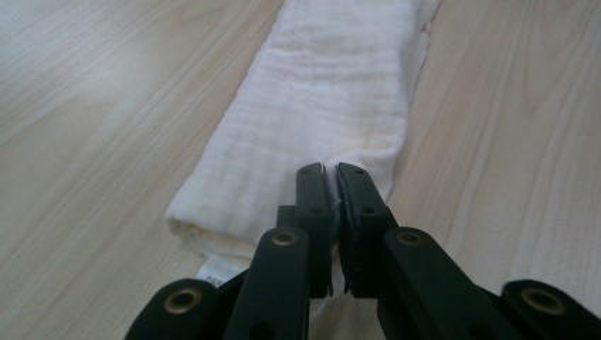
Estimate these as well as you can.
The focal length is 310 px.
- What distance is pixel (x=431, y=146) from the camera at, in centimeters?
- 13.5 cm
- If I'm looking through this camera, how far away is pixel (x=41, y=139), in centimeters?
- 13.6 cm
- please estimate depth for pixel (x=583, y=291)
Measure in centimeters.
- 10.8 cm
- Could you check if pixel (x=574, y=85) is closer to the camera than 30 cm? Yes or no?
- yes
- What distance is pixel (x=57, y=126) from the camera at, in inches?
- 5.5 in
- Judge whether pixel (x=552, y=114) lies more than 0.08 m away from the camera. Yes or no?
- yes
